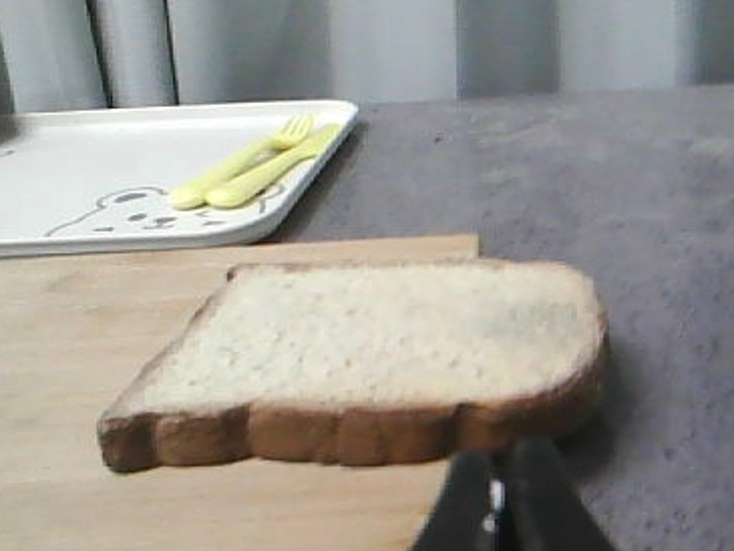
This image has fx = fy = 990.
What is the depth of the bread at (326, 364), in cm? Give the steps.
Real size ~ 13.8 cm
Opposite edges: (141, 370), (604, 357)
Size in the image = sqrt((604 - 141)**2 + (370 - 357)**2) = 463 px
Distance from the camera = focal length * real size / size in the image = 990 * 13.8 / 463 = 29.5 cm
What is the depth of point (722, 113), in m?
0.67
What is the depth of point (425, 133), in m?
0.67
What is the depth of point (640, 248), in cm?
45.0
